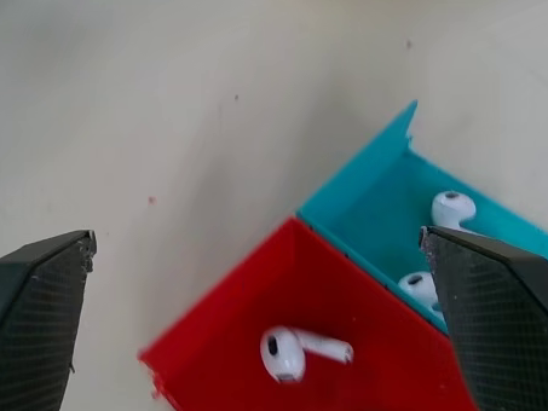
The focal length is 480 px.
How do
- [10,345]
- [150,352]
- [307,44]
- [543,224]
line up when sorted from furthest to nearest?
[307,44]
[543,224]
[150,352]
[10,345]

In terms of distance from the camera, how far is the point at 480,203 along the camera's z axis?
21.3 centimetres

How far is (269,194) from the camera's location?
0.764 ft

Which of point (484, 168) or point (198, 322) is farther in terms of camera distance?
point (484, 168)

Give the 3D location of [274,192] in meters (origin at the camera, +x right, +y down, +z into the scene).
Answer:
(0.000, -0.006, 0.233)

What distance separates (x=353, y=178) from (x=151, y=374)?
0.374 feet

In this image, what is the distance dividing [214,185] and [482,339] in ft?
0.560

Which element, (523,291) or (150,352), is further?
(150,352)

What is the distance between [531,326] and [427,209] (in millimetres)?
147

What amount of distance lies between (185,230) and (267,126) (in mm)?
73

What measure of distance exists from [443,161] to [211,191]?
114mm

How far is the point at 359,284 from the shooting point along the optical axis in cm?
18.1

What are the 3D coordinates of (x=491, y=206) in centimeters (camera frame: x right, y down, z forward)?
(9.3, 0.0, 21.2)

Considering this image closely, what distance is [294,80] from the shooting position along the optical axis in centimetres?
27.2

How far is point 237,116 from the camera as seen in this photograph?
0.260 m

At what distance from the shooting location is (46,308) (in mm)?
74

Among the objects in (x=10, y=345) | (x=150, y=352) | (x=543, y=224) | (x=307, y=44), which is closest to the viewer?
(x=10, y=345)

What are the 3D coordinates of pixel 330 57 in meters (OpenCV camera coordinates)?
(0.033, -0.086, 0.280)

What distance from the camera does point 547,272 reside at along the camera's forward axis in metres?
0.075

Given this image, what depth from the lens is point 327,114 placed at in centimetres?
25.6

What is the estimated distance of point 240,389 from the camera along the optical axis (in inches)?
6.99

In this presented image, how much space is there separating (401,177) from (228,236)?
0.083 meters

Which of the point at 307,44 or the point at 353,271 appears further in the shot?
the point at 307,44
